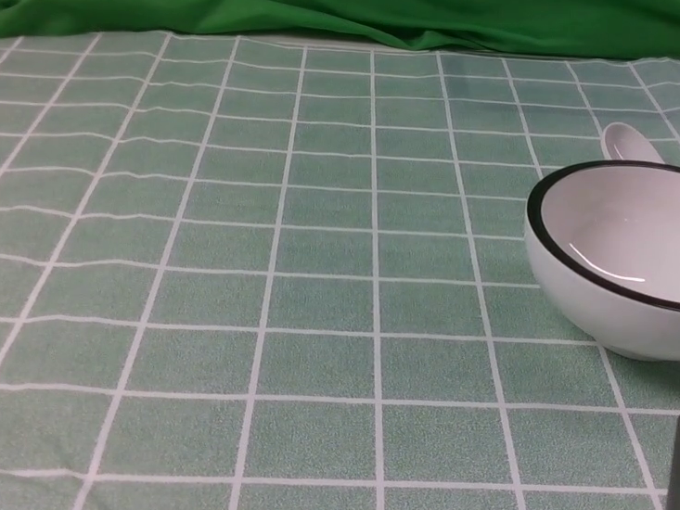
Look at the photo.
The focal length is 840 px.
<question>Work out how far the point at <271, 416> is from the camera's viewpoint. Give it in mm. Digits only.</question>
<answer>310</answer>
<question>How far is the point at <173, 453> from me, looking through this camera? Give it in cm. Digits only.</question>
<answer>29</answer>
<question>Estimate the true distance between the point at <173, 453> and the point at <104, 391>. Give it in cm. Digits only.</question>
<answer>4</answer>
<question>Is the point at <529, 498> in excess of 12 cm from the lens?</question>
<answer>Yes.</answer>
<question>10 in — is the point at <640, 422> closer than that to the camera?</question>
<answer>No.</answer>
